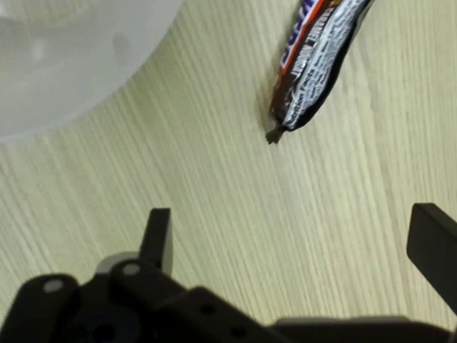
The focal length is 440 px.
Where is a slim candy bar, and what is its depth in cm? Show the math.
Pixel: (320, 40)
Opposite edges: (292, 27), (346, 53)
Span in pixels = √((346 − 292)² + (53 − 27)²) = 60 px
Real span ≈ 3.2 cm
Distance from the camera = focal length × real span / span in pixels = 440 × 3.2 / 60 = 23.5 cm
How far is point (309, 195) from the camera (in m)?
0.286
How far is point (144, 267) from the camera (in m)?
0.112
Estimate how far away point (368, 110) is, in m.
0.269
